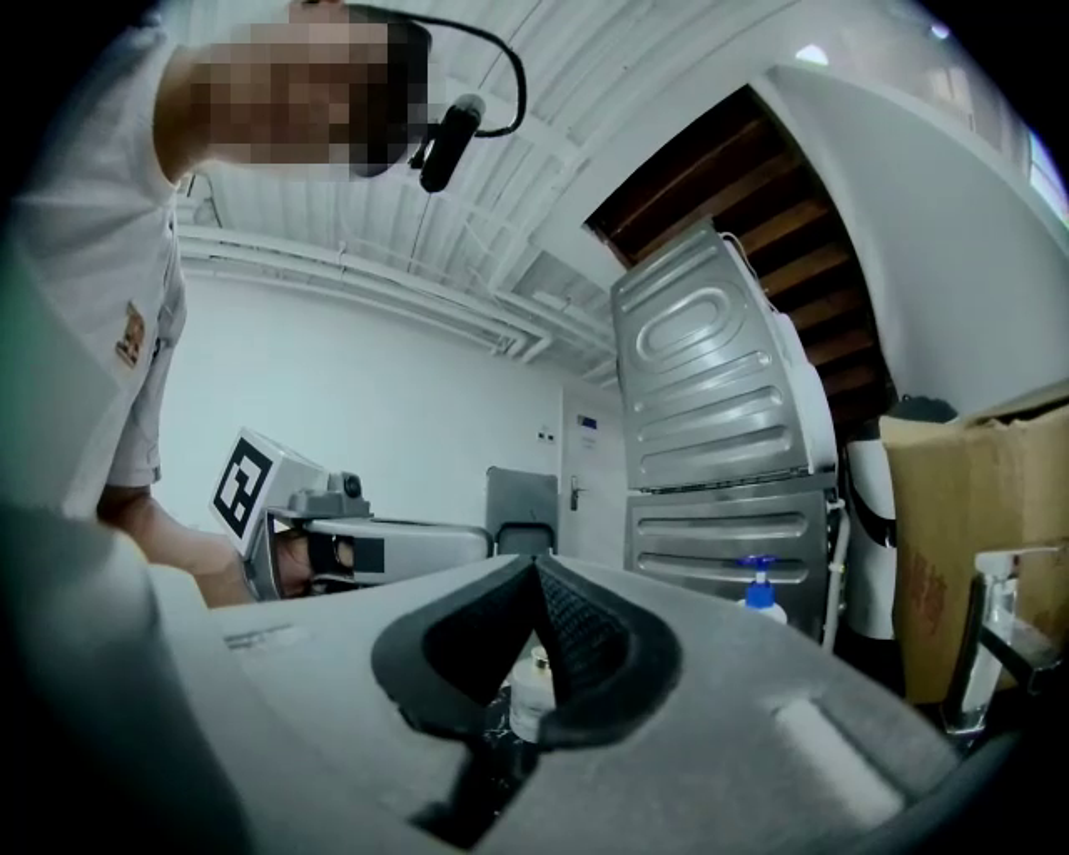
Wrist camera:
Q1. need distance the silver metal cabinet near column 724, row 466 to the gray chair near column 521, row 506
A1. 1578 millimeters

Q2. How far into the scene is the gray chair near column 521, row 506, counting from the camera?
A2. 1880 millimeters

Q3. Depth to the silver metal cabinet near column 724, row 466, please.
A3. 498 millimeters

